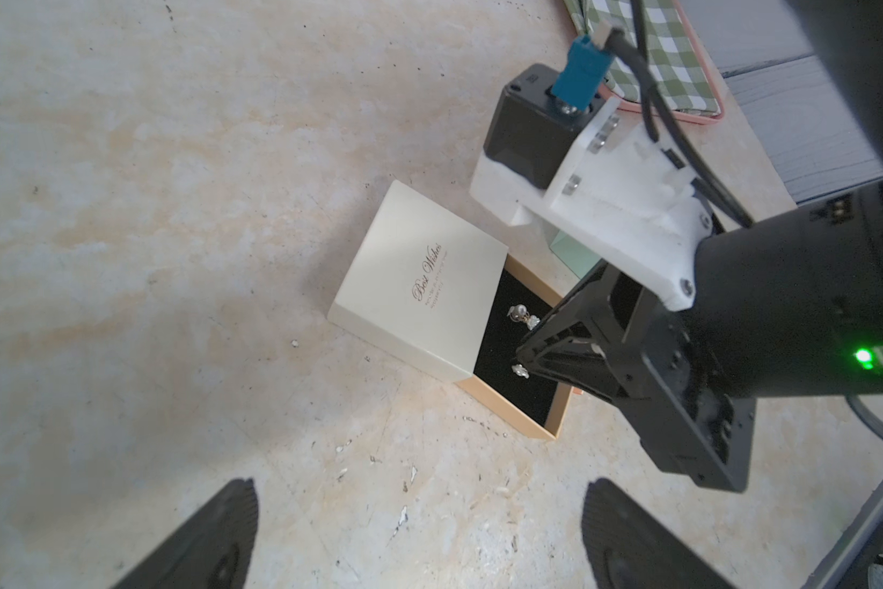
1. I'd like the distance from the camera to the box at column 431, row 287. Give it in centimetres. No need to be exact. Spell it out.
twenty-two centimetres
